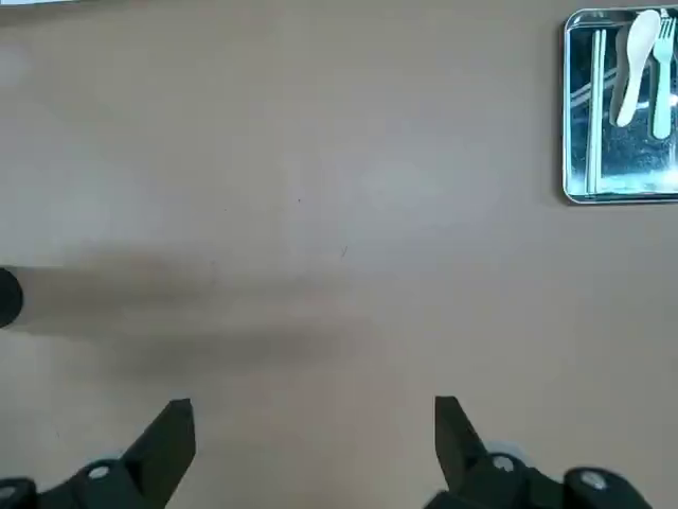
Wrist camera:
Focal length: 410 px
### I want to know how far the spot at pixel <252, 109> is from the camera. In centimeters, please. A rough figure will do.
Its depth is about 58 cm.

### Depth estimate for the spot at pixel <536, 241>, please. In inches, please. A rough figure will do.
23 in from the camera.

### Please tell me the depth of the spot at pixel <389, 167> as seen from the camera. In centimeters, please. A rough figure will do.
I'd say 59 cm.

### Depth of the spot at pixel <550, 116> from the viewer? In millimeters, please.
Its depth is about 575 mm.

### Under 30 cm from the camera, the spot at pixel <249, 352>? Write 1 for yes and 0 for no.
0

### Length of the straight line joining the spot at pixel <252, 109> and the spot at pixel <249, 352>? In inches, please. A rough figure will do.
It's about 14 in.

